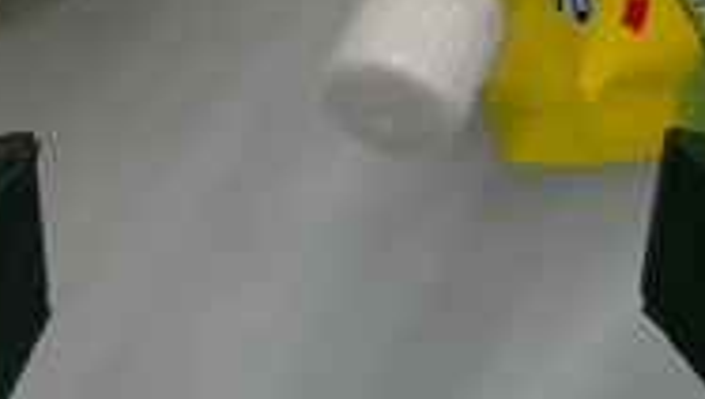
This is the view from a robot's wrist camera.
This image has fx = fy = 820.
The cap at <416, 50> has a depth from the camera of 10.2 cm.
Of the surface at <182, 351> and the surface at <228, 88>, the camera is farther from the surface at <228, 88>.
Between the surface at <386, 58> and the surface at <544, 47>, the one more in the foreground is the surface at <386, 58>.
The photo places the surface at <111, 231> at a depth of 21.3 cm.
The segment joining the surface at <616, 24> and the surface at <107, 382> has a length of 14.0 cm.
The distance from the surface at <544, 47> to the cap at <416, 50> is 5.4 cm.
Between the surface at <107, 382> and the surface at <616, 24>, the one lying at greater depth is the surface at <107, 382>.
